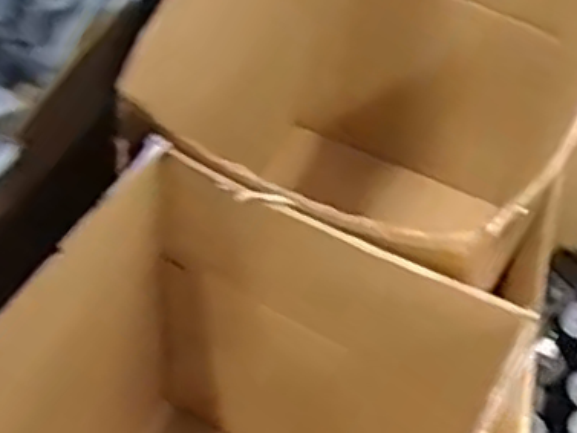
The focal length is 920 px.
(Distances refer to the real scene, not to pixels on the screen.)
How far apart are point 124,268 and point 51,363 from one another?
122 millimetres

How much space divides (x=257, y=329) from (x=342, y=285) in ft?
1.152

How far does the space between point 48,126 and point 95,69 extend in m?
0.096

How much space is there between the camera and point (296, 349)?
1.115m

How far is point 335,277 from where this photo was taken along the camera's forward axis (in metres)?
0.772

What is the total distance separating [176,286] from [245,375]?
0.157m

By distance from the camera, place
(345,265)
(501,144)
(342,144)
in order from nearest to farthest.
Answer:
(345,265) → (501,144) → (342,144)

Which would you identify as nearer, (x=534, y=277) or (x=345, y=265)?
(x=345, y=265)

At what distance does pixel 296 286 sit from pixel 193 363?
1.239 feet

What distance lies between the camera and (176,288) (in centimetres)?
107.1

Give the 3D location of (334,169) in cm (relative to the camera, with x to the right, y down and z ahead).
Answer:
(7.5, -7.8, 152.9)

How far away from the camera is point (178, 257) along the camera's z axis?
1040 millimetres

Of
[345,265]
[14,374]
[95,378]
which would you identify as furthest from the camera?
[95,378]

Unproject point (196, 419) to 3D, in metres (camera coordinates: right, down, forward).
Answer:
(-0.118, 0.260, 1.183)

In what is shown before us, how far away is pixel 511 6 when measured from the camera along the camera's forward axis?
1.309 m

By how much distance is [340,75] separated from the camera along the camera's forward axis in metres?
1.464

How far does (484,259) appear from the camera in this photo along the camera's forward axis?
845 mm

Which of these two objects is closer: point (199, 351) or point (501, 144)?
point (199, 351)

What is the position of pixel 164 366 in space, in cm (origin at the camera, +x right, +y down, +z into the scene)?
(-15.3, 18.5, 113.9)

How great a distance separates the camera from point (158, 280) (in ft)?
3.475

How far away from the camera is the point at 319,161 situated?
5.011ft

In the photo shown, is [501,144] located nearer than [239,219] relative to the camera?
No

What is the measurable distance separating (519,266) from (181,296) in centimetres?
39.0
